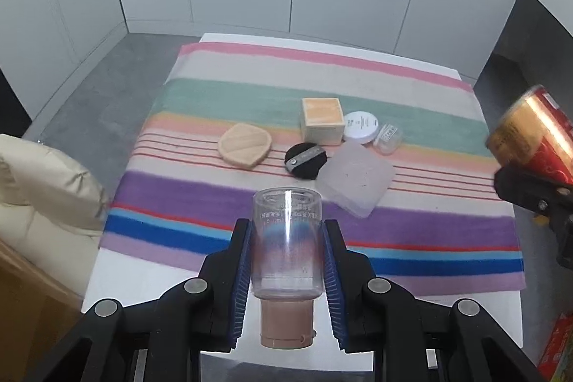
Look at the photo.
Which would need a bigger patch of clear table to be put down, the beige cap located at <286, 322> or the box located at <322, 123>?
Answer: the box
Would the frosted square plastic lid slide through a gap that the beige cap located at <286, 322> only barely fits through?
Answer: no
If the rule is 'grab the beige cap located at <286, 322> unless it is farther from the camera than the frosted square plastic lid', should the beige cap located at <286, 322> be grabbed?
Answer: yes
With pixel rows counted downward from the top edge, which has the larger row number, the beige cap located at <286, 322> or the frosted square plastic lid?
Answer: the beige cap
